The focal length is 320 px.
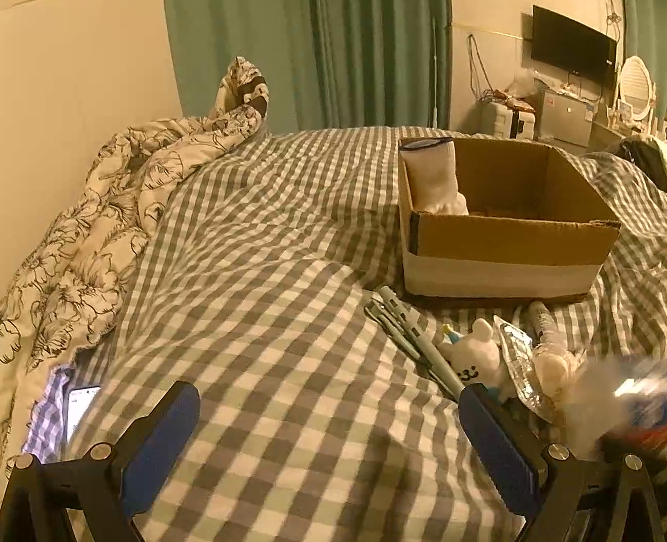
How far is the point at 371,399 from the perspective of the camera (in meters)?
0.142

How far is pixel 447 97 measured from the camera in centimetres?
191.5

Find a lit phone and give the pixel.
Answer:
[79,406]

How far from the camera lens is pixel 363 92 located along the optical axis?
6.697 feet

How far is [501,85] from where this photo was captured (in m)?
1.712

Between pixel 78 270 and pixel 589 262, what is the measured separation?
581 mm

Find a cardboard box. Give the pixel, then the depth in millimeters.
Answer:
(510, 242), 232 millimeters

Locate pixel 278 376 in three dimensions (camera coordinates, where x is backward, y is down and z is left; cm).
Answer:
(-13.9, 4.8, 2.5)

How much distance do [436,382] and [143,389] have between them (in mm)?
178

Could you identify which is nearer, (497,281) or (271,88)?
(497,281)

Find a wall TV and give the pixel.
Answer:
(574, 44)

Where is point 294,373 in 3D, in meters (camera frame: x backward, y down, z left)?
(-0.142, 0.048, 0.018)

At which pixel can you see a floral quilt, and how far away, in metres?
[84, 252], 0.326 metres

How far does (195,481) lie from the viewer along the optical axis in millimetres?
92

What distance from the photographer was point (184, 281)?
23.1 centimetres

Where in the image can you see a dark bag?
(654, 160)

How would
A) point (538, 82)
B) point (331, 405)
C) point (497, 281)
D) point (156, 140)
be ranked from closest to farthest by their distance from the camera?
point (331, 405) < point (497, 281) < point (156, 140) < point (538, 82)

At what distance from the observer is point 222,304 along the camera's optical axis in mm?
186

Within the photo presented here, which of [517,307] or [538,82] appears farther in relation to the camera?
[538,82]

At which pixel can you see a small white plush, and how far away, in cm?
[474,360], 21.1 cm

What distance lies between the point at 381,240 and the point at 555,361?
226 mm

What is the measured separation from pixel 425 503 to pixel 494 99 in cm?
220.1

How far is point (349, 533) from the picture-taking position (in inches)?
3.46
